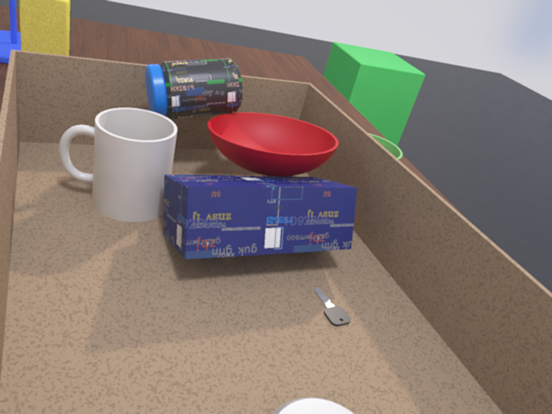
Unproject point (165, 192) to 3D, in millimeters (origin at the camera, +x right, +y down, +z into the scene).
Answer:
(-116, -15, 504)

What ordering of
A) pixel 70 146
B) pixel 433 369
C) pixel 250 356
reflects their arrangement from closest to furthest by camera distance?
pixel 250 356, pixel 433 369, pixel 70 146

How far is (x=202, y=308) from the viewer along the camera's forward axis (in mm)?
443

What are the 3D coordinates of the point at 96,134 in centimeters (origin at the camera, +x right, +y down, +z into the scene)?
(-18.4, -7.4, 49.2)

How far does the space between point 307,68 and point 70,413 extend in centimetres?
109.6

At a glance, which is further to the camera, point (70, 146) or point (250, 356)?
point (70, 146)

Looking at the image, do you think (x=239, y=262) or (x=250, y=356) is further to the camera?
(x=239, y=262)

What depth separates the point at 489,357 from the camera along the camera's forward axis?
0.43m

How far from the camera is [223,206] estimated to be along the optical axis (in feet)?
1.46

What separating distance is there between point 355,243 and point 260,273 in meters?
0.15

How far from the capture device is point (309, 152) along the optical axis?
613 mm

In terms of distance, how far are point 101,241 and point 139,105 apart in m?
0.23

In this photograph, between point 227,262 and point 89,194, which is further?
point 89,194

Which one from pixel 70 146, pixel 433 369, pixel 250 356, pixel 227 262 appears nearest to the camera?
pixel 250 356

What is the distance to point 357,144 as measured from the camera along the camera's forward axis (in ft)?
2.01

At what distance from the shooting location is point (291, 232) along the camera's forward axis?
18.91 inches

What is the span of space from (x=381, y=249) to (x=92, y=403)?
0.36 meters

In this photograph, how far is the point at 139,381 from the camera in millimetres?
364

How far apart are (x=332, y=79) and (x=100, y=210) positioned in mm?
1981

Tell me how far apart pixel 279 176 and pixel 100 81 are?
0.868 feet

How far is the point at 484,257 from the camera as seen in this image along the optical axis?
43.6cm

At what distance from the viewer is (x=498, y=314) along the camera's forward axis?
1.389 ft

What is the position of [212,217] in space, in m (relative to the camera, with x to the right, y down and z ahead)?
(-0.058, 0.010, 0.442)
